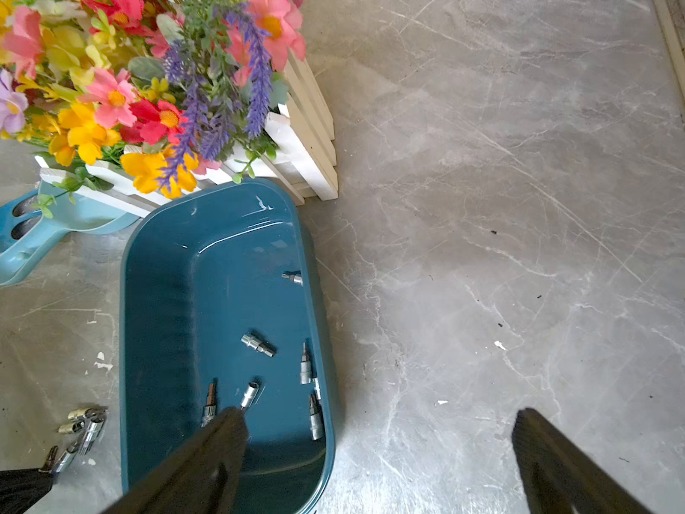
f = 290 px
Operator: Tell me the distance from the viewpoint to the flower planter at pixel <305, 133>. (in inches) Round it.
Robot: 9
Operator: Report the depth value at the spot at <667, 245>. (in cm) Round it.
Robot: 22
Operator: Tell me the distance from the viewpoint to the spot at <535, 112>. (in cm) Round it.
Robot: 27
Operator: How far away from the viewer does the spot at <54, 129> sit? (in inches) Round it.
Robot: 8
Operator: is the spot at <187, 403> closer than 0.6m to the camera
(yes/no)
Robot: Yes
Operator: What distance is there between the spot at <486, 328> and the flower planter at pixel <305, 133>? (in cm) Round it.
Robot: 22
